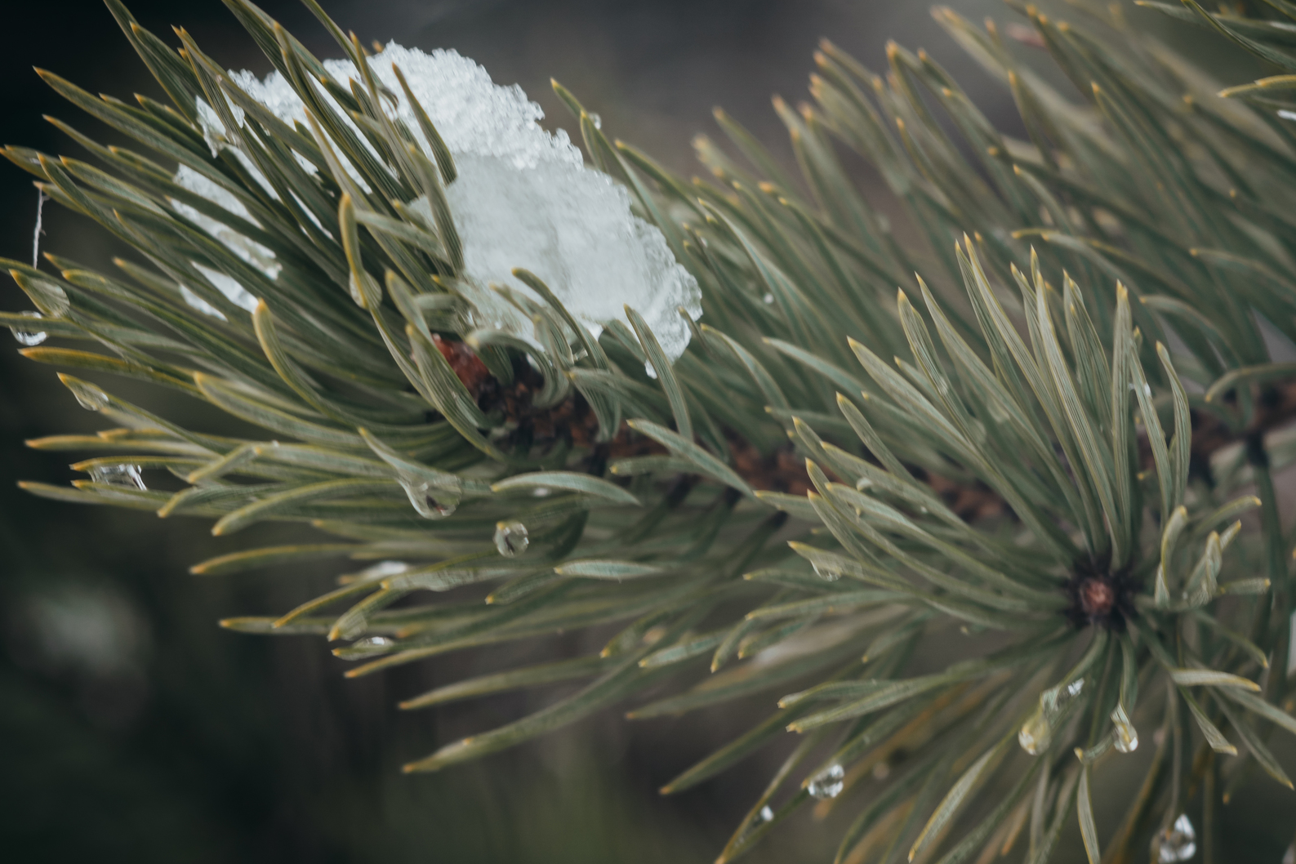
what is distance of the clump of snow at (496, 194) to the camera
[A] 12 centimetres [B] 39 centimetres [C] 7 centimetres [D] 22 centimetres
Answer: [A]
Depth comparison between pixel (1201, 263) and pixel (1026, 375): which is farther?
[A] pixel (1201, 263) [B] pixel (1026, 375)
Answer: [A]
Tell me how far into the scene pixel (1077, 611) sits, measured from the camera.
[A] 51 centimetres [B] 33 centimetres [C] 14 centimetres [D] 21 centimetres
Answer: [C]
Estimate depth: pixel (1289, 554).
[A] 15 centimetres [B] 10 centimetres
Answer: [A]
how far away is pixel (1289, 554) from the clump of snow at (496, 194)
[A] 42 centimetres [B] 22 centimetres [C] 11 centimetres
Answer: [C]
